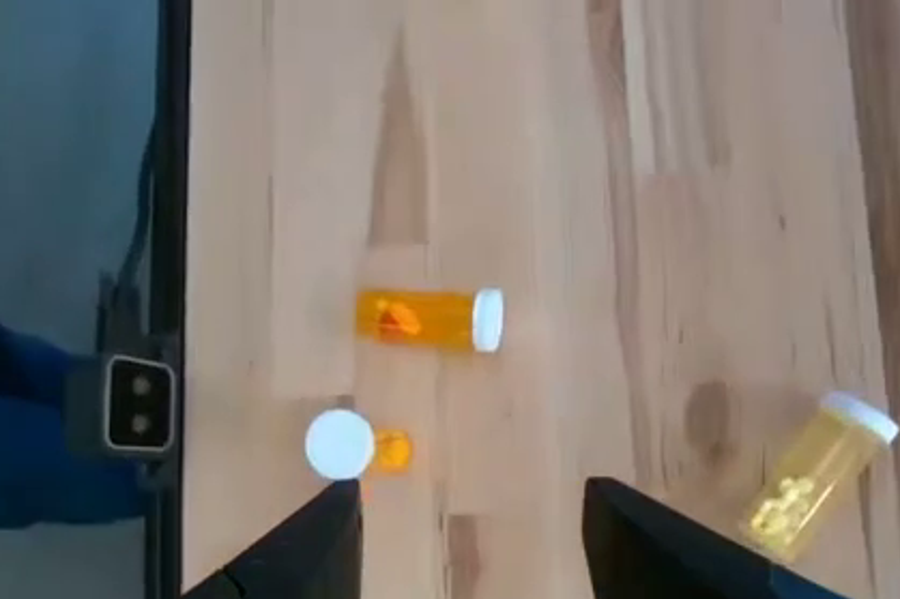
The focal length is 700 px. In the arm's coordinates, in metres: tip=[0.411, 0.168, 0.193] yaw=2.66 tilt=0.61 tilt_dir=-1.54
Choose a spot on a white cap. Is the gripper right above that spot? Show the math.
White cap: at (340, 441)
Where the gripper would land: (594, 501)
Error right in the picture ≈ -0.087 m
Error up in the picture ≈ 0.022 m
Picture right, in the arm's axes = (cos(yaw), sin(yaw)) = (cos(2.66), sin(2.66)) = (-0.886, 0.463)
Picture up, in the arm's axes = (-sin(yaw), cos(yaw)) = (-0.463, -0.886)
Move = error right × picture right + error up × picture up = -0.087 × (-0.886, 0.463) + 0.022 × (-0.463, -0.886) = (0.067, -0.060) m
Target = tip + move = (0.411, 0.168) + (0.067, -0.060) = (0.478, 0.108) m
Distance to move = √(0.067² + (-0.060)²) = 0.090 m
Lined up (within 0.02 m)? 0.090 ≥ 0.02, so no
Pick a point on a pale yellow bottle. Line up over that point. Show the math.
Pale yellow bottle: at (849, 430)
Where the gripper would land: (594, 501)
Error right in the picture ≈ 0.094 m
Error up in the picture ≈ 0.025 m
Picture right, in the arm's axes = (cos(yaw), sin(yaw)) = (cos(2.66), sin(2.66)) = (-0.886, 0.463)
Picture up, in the arm's axes = (-sin(yaw), cos(yaw)) = (-0.463, -0.886)
Move = error right × picture right + error up × picture up = 0.094 × (-0.886, 0.463) + 0.025 × (-0.463, -0.886) = (-0.095, 0.021) m
Target = tip + move = (0.411, 0.168) + (-0.095, 0.021) = (0.316, 0.189) m
Distance to move = √((-0.095)² + 0.021²) = 0.097 m
Lined up to begin with (within 0.02 m)? 0.097 ≥ 0.02, so no
